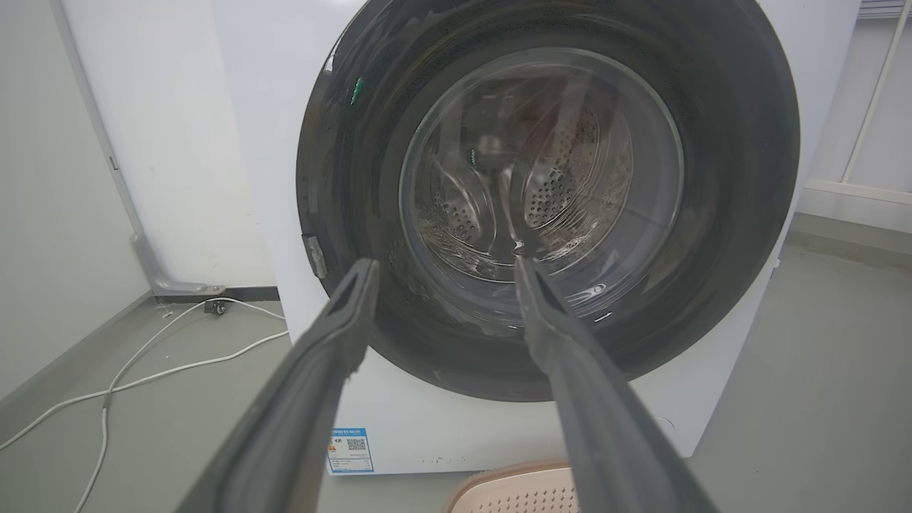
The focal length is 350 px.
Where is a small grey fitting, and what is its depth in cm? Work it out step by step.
Position in the image: (313, 256)
Edge pixels: (309, 235), (323, 279)
Size in the image = √((323 - 309)² + (279 - 235)²) = 46 px
Real size ≈ 4.7 cm
Distance = focal length × real size / size in the image = 350 × 4.7 / 46 = 35.8 cm
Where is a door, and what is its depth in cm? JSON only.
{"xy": [548, 177], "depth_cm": 41.8}
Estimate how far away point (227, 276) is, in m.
1.053
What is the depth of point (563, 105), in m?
0.362
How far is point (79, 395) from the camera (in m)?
0.753
